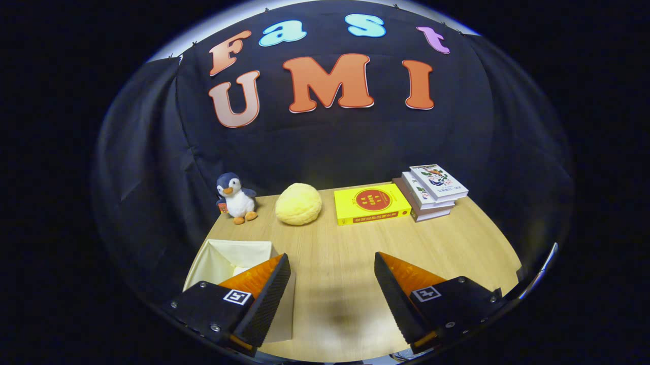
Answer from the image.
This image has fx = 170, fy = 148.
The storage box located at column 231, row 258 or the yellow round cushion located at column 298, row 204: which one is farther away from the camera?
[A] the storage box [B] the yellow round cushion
B
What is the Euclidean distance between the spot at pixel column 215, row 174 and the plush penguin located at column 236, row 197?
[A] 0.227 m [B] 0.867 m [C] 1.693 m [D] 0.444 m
D
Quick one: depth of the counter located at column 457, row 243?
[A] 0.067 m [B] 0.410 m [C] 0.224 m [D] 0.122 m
B
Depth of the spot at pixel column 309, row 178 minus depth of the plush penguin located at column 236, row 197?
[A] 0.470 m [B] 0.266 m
B
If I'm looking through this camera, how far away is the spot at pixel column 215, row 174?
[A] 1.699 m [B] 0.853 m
B
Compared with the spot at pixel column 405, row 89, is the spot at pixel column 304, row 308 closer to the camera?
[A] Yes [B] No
A
